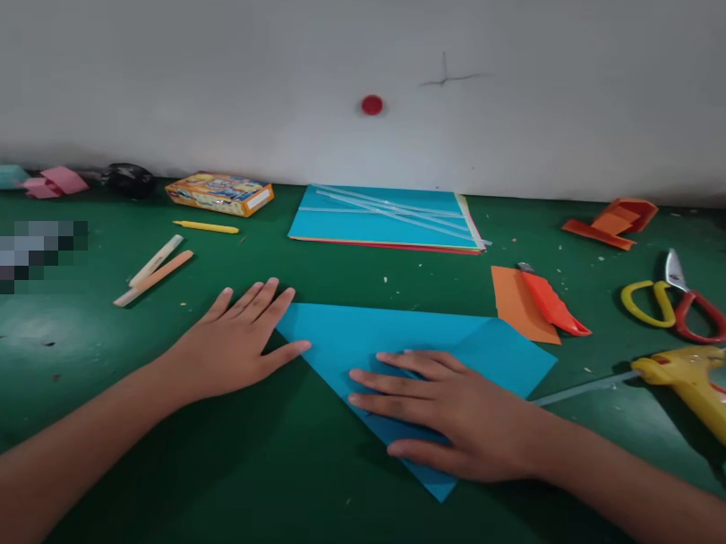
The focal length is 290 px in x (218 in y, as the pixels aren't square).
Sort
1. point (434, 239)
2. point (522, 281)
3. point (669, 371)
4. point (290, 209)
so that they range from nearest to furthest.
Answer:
point (669, 371) < point (522, 281) < point (434, 239) < point (290, 209)

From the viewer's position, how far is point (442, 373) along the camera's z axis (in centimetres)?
26.9

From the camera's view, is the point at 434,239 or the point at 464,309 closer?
the point at 464,309

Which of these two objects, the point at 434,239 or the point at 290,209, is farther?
the point at 290,209

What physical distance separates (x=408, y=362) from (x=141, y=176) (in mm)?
569

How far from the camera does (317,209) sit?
49.4 centimetres

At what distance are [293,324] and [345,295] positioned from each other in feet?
0.27

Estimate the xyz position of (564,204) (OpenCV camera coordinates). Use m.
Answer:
(0.411, -0.184, 0.586)

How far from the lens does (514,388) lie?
0.29m

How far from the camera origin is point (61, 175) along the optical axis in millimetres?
474

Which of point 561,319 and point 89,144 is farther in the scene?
point 89,144

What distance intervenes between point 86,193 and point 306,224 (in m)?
0.43

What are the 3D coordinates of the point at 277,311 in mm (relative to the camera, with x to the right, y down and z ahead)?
(-100, 60, 332)

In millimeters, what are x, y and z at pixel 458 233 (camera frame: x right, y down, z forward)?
(157, -86, 473)

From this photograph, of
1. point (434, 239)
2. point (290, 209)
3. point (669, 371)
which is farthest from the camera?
point (290, 209)

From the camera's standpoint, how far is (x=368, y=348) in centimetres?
31.5

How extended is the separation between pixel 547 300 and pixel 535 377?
123 millimetres

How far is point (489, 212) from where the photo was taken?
0.54 m

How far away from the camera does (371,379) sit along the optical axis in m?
0.28

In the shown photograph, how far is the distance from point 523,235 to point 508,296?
0.18 m

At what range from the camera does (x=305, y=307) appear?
34.8 centimetres

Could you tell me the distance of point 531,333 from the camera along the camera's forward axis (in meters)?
0.34

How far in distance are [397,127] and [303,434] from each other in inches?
24.83
